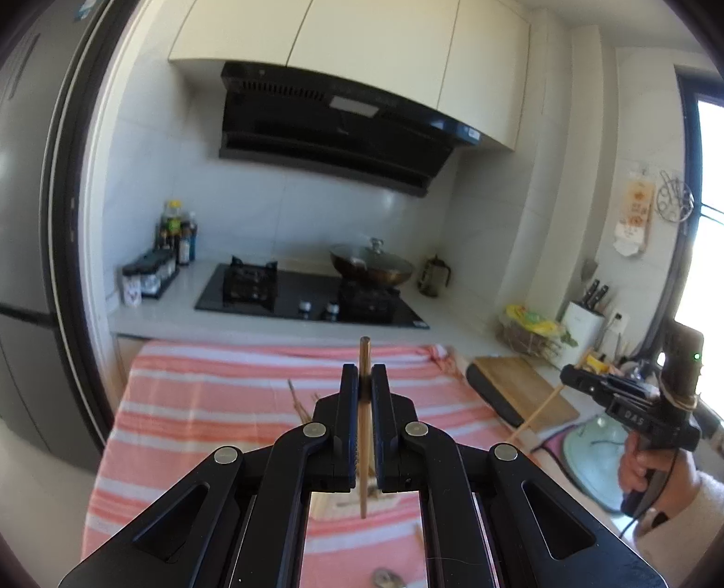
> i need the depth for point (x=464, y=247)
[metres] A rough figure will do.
1.20 m.
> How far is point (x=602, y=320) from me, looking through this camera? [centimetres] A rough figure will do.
77 cm.
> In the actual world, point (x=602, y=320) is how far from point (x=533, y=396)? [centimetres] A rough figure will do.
48 cm.
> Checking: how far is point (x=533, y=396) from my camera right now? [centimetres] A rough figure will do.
63 cm.
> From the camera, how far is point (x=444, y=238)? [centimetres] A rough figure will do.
135 cm.
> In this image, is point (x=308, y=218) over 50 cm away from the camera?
Yes.
